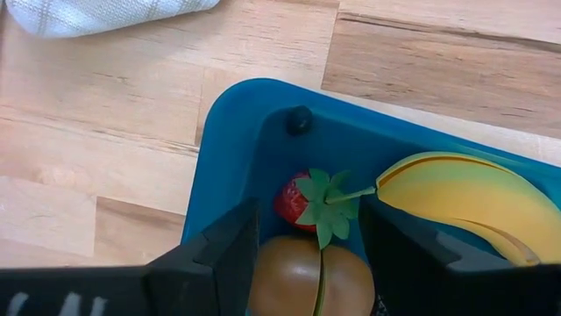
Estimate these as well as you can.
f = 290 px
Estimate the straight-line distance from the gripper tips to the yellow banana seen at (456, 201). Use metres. 0.07 metres
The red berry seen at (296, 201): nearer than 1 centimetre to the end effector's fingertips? Nope
